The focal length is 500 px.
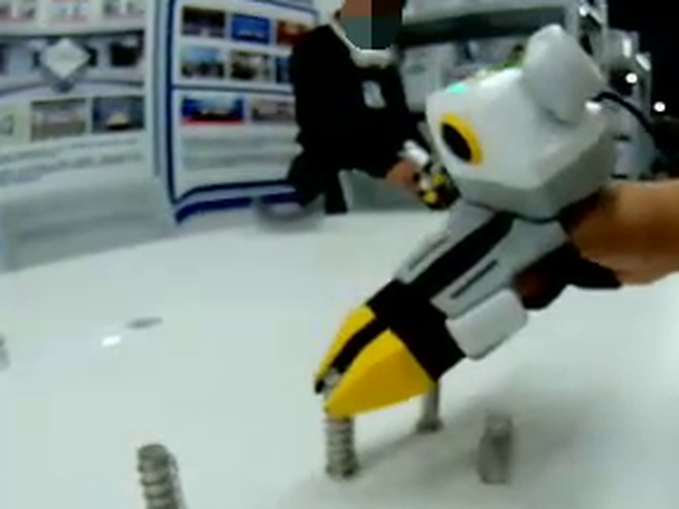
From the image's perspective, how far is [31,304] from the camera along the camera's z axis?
59.7cm

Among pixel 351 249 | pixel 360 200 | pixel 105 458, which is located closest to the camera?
pixel 105 458

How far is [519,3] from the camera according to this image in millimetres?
2290

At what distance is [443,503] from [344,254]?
2.133 ft

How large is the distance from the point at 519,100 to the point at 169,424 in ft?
0.873

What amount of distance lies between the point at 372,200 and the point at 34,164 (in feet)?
4.580

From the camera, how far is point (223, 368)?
0.377 metres

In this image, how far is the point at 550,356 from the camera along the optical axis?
38.8 centimetres

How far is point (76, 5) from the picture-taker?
179.0 cm

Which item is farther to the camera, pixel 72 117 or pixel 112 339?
pixel 72 117

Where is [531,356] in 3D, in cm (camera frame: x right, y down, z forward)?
(15.9, 8.1, 38.9)

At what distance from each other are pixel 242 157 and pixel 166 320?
2143 millimetres

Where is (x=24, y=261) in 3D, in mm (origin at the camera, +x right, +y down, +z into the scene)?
(-651, -9, 898)

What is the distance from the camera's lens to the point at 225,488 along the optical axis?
226mm

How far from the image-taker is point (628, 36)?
2.984 metres

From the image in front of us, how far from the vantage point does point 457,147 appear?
0.736 feet

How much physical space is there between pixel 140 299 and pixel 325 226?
0.697 meters

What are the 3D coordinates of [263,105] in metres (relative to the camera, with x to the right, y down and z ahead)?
(-0.403, -0.801, 2.585)

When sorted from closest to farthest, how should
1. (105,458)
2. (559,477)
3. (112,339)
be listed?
(559,477)
(105,458)
(112,339)

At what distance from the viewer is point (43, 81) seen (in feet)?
5.776

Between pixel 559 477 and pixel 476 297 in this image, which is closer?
pixel 476 297

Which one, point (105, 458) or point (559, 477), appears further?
point (105, 458)

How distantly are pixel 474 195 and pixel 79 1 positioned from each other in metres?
2.249
